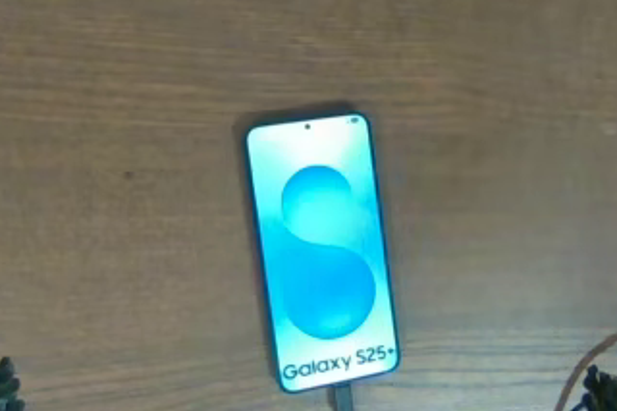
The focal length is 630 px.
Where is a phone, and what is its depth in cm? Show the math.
Position in the image: (317, 201)
Edge pixels: (304, 118), (341, 381)
Span in pixels = √((341 − 304)² + (381 − 118)²) = 266 px
True span ≈ 15.7 cm
Distance = focal length × true span ÷ span in pixels = 630 × 15.7 ÷ 266 = 37.2 cm
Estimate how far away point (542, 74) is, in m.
0.41
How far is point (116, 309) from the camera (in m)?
0.35
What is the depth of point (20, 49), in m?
0.34
